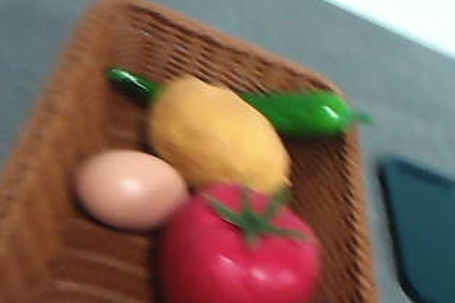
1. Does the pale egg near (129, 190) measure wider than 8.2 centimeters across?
No
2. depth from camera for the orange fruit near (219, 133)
39.0 centimeters
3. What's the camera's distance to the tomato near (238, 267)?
30.9 centimeters
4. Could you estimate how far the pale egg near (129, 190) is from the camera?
35.2 centimeters
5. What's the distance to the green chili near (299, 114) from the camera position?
45.3 centimeters
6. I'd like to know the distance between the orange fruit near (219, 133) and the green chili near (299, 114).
8.0 centimeters
